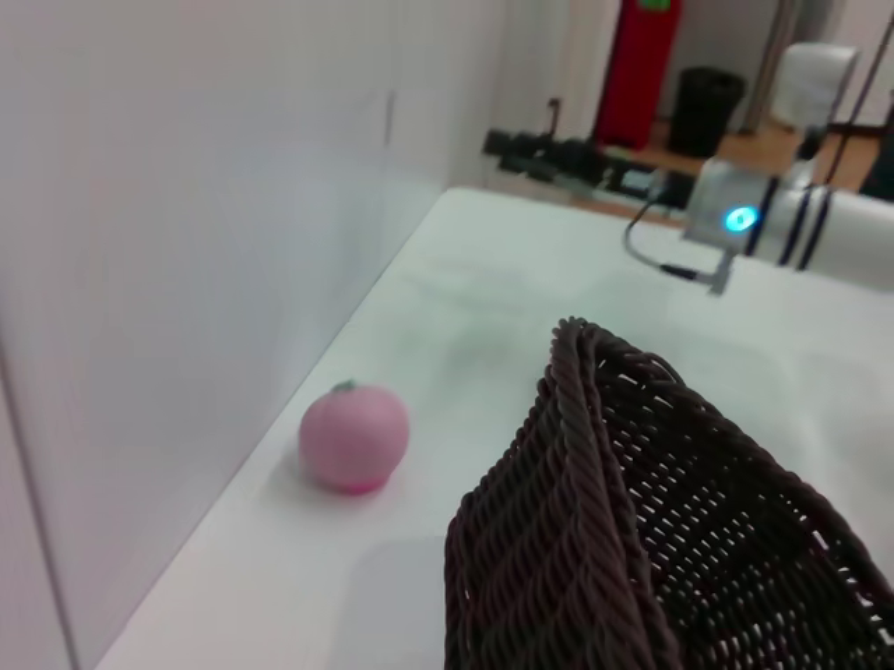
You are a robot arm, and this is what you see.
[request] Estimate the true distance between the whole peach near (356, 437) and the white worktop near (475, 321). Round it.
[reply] about 21 centimeters
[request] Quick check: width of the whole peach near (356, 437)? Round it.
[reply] about 6 centimeters
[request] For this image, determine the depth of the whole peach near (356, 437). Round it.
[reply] about 47 centimeters
